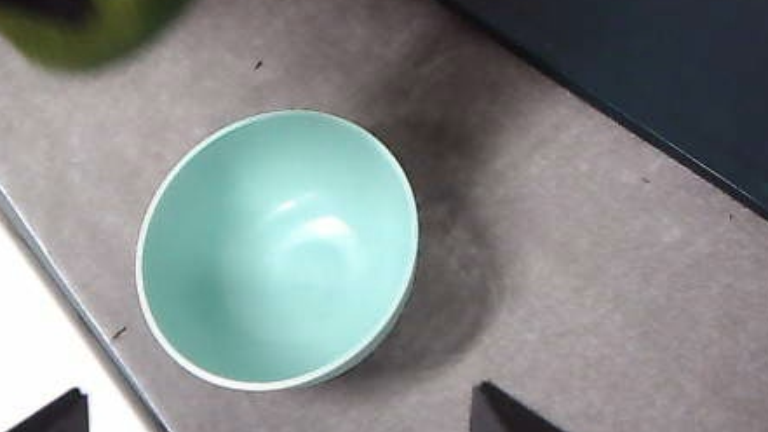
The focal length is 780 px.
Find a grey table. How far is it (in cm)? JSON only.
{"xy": [610, 277], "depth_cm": 32.4}
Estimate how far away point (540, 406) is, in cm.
31.5
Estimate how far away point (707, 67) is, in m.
0.341
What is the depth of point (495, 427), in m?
0.107
